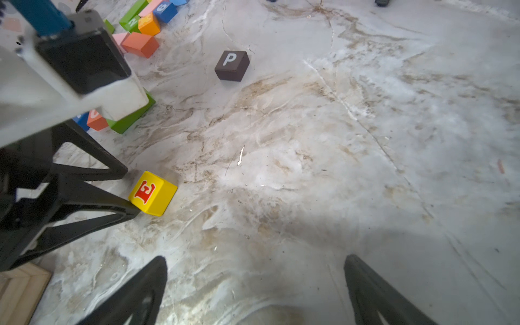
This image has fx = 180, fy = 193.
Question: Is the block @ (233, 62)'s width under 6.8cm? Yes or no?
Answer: Yes

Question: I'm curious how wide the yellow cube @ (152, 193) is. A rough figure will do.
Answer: ~3cm

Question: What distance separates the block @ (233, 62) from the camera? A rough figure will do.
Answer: ~20cm

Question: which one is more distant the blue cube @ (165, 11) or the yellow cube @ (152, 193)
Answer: The blue cube

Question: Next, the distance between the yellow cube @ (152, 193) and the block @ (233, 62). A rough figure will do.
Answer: ~15cm

